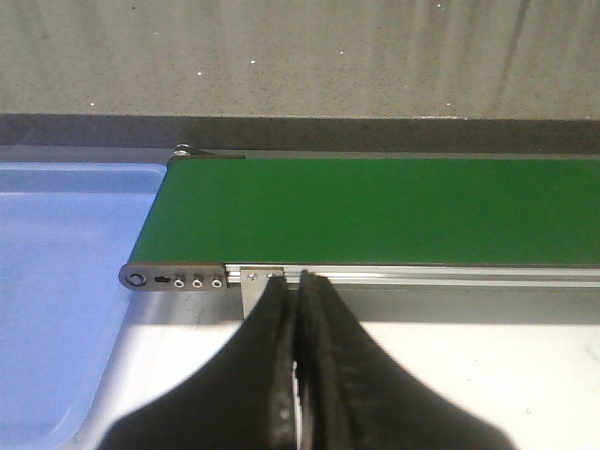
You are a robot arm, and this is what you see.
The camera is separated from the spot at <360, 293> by 422 mm.
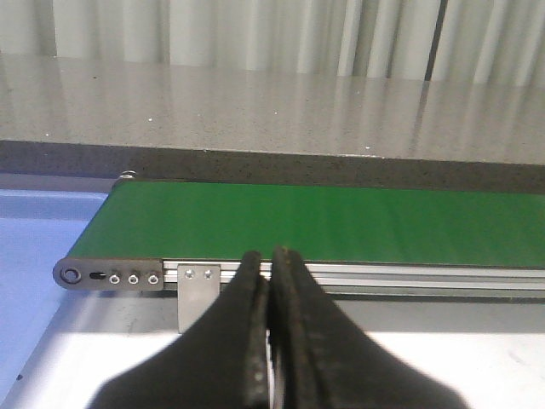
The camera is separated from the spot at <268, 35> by 1065 mm.
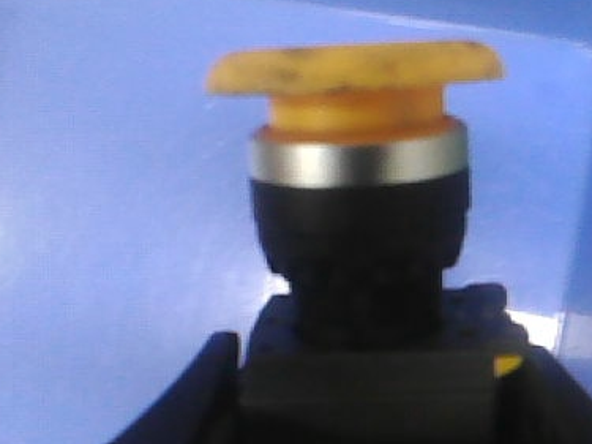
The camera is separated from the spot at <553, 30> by 237 mm.
